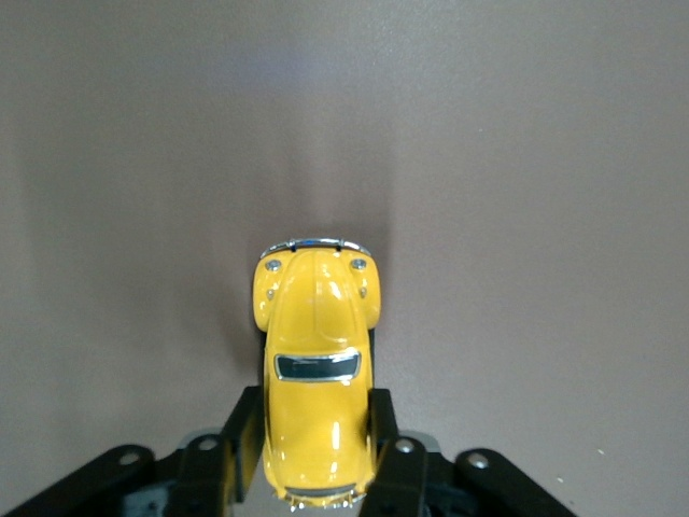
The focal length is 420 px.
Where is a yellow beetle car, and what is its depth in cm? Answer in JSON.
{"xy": [317, 285], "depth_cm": 13.9}
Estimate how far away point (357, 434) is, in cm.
14.1
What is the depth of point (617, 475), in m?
0.193
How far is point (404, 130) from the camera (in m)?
0.157
